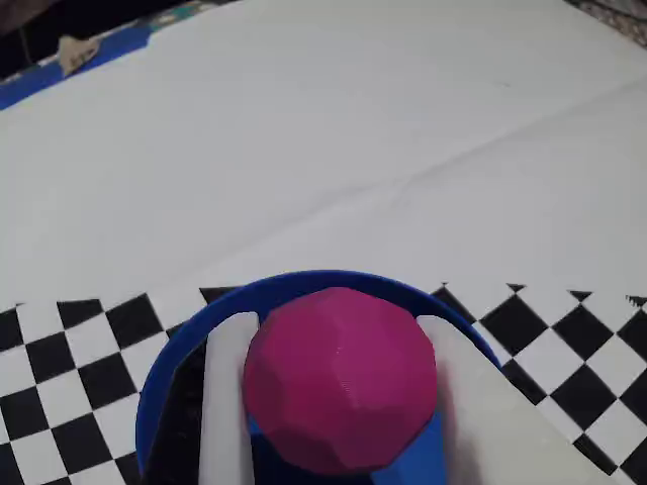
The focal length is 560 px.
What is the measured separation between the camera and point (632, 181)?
0.846ft

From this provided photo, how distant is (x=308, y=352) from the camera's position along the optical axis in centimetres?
8.6

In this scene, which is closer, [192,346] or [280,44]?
[192,346]

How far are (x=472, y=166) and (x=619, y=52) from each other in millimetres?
217

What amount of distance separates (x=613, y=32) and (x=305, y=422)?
438 millimetres

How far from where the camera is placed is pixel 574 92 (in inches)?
12.50

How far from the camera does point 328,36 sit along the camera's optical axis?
1.170ft

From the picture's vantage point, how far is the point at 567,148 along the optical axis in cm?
27.5

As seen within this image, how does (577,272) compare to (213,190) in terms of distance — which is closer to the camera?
(577,272)

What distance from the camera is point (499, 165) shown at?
263 millimetres

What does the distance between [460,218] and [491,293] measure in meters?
0.04

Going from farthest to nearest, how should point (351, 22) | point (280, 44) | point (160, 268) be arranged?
point (351, 22) → point (280, 44) → point (160, 268)

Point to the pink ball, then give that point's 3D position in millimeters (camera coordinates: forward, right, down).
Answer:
[341,379], at (82, -3, 21)

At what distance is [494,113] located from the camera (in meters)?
0.29

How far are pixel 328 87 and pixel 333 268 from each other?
13.5 centimetres

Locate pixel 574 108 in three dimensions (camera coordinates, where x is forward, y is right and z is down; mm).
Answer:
(303, 127, -78)

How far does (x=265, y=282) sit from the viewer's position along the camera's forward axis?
16.3 cm

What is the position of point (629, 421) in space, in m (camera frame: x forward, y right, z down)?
(0.167, 0.095, 0.066)
